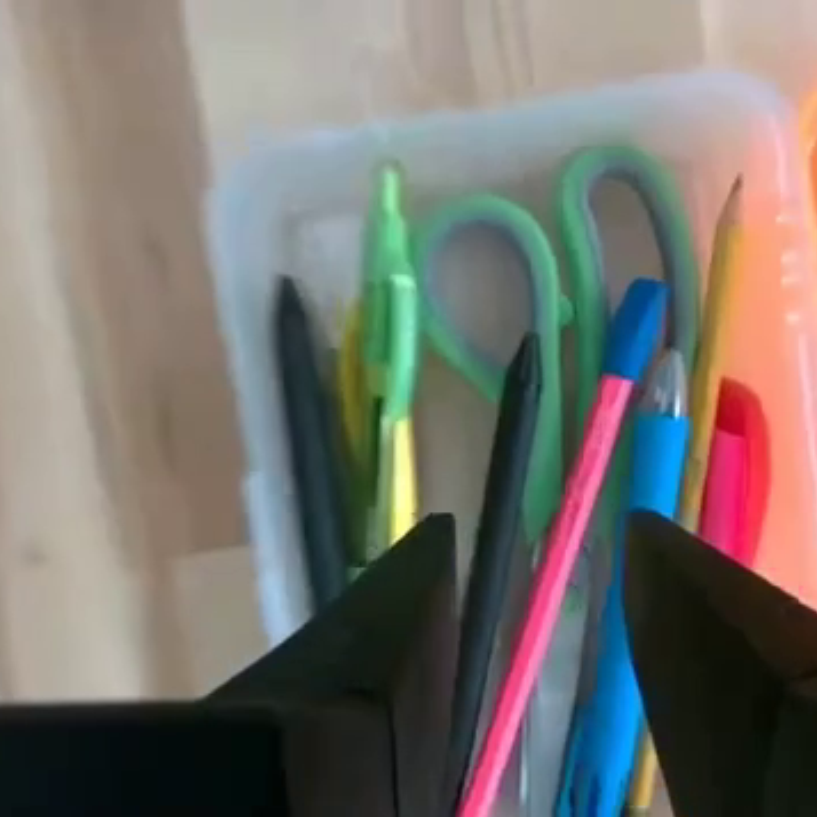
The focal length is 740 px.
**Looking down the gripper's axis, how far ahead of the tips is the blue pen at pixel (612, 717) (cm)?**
~5.5 cm

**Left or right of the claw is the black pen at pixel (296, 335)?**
left

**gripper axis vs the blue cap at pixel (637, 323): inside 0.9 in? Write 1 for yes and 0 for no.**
0

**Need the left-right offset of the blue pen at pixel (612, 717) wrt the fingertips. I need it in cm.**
right by 2.8 cm

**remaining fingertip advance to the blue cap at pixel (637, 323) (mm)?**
~81 mm

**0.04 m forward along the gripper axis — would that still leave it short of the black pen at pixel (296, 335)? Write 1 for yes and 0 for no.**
1

